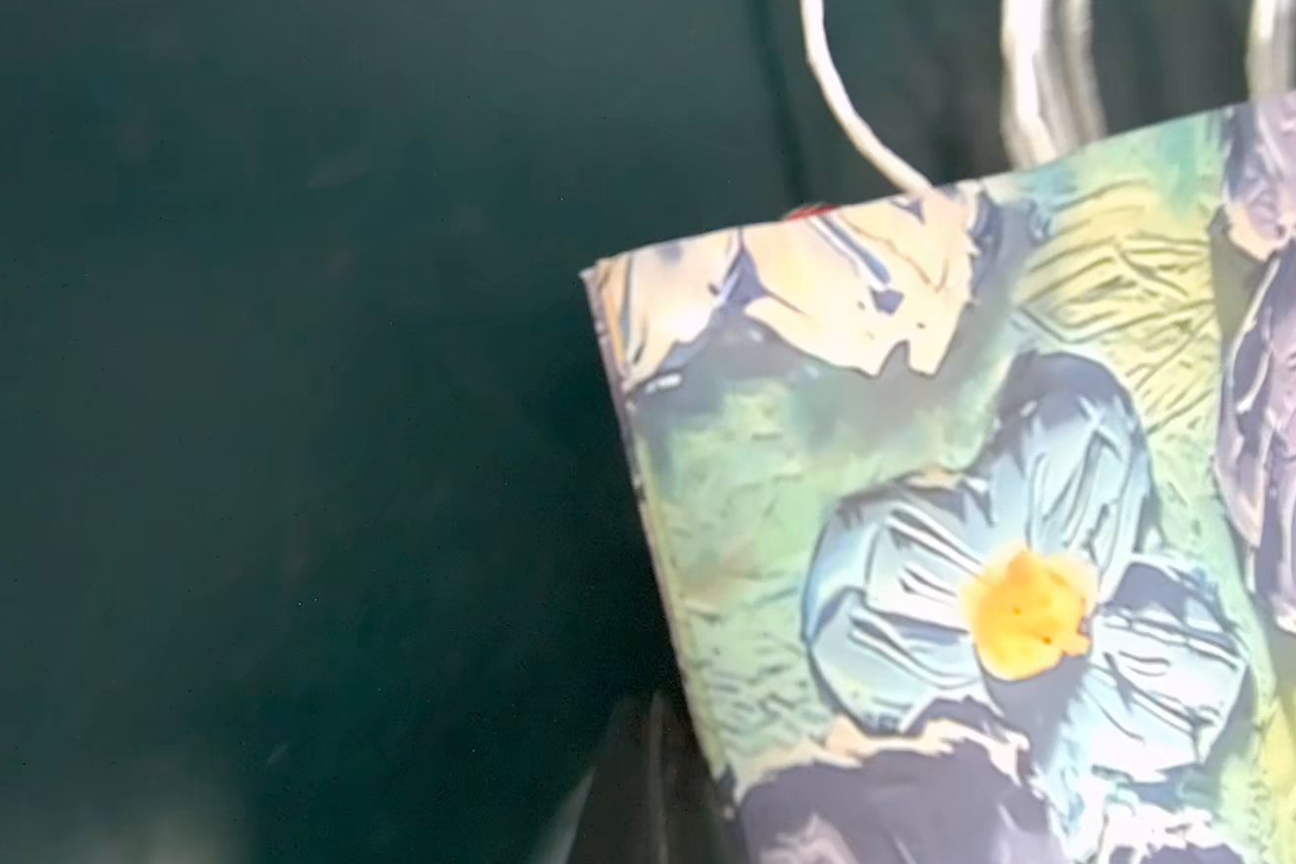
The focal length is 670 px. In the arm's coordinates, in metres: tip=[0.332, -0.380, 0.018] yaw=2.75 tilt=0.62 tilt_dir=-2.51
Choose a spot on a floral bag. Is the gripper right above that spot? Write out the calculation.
Floral bag: pixel (1146, 511)
Going straight down, the gripper lands at: (629, 719)
Error right in the picture ≈ 0.073 m
Error up in the picture ≈ 0.029 m
Picture right, in the arm's axes = (cos(yaw), sin(yaw)) = (cos(2.75), sin(2.75)) = (-0.924, 0.382)
Picture up, in the arm's axes = (-sin(yaw), cos(yaw)) = (-0.382, -0.924)
Move = error right × picture right + error up × picture up = 0.073 × (-0.924, 0.382) + 0.029 × (-0.382, -0.924) = (-0.079, 0.001) m
Target = tip + move = (0.332, -0.380) + (-0.079, 0.001) = (0.253, -0.379) m
Length of the move = √((-0.079)² + 0.001²) = 0.079 m
Lined up (within 0.02 m)? 0.079 ≥ 0.02, so no
